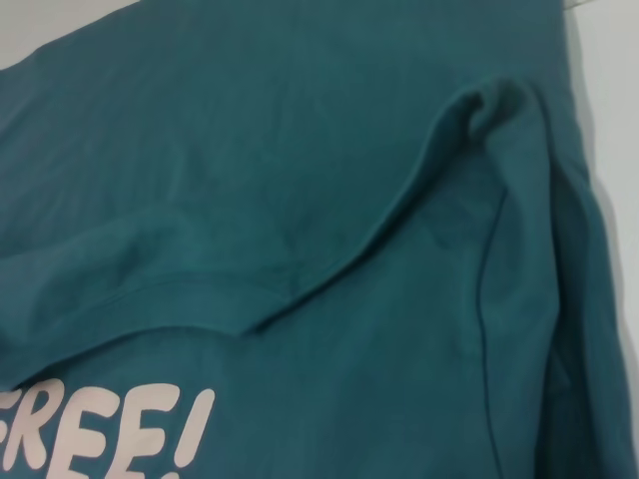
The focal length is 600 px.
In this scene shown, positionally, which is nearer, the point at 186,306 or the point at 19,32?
the point at 186,306

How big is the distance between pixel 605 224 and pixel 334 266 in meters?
0.11

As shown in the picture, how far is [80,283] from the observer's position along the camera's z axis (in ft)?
1.20

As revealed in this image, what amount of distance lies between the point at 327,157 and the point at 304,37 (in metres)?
0.10

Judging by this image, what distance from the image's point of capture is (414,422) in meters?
0.23

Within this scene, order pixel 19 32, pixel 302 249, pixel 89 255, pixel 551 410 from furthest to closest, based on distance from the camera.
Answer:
pixel 19 32
pixel 89 255
pixel 302 249
pixel 551 410

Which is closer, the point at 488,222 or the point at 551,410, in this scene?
the point at 551,410

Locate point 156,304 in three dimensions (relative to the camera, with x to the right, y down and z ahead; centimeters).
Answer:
(-9.2, 3.4, 32.8)

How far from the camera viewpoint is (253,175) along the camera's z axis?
0.34 meters

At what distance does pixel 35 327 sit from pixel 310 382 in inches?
7.89

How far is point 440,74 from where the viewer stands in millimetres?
303

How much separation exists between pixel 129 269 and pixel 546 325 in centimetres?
23.6

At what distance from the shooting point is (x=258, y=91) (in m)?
0.37

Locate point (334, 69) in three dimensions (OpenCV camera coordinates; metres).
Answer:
(0.005, -0.099, 0.347)

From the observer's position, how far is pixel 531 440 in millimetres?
203

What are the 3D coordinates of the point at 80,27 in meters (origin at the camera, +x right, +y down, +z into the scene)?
(-0.219, -0.192, 0.545)

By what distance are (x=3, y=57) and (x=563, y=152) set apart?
1.866 ft

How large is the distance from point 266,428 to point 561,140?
6.80 inches

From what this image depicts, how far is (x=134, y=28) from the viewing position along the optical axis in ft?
1.61

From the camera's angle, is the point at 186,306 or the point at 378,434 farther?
the point at 186,306

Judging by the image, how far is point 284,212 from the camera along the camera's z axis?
1.028ft

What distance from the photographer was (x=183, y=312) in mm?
315

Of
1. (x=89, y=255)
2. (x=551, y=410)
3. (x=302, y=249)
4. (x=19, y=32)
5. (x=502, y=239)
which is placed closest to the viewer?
(x=551, y=410)
